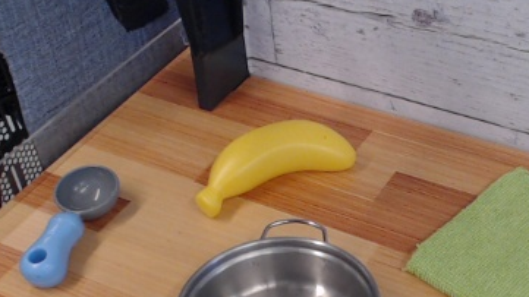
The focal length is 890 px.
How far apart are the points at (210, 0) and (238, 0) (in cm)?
1.2
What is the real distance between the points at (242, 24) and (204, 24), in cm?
2.4
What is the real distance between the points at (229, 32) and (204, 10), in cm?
2.7
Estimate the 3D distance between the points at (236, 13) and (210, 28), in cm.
1.4
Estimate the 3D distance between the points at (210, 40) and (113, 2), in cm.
6.3
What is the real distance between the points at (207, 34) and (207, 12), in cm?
1.1
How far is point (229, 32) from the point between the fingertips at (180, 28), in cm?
3.1
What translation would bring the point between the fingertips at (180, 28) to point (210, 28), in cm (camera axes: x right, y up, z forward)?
1.8, -0.7, -2.6
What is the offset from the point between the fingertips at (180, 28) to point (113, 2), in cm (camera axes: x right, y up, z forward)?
-3.1, 1.2, -0.1
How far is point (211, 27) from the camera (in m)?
0.385
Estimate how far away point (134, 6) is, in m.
0.417
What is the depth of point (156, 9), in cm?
42.7
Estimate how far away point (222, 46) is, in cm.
39.4
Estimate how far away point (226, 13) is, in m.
0.389
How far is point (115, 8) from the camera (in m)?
0.413
